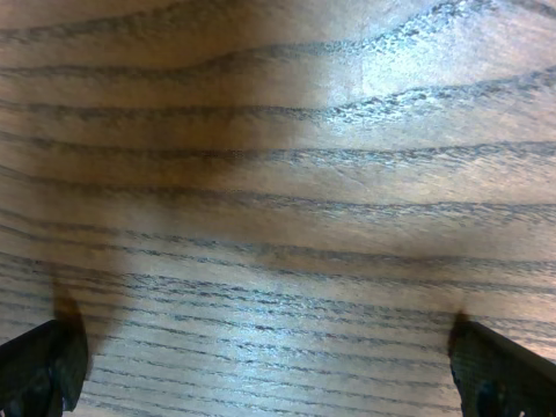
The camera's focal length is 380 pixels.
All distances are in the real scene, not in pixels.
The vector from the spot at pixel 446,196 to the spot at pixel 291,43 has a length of 4.7 cm.
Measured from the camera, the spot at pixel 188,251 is 8.7 cm away.
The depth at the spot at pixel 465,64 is 7.7 cm.
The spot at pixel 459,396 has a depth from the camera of 8.8 cm.
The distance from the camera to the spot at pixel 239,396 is 10.4 cm.
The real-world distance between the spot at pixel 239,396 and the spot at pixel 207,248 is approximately 4.6 cm.
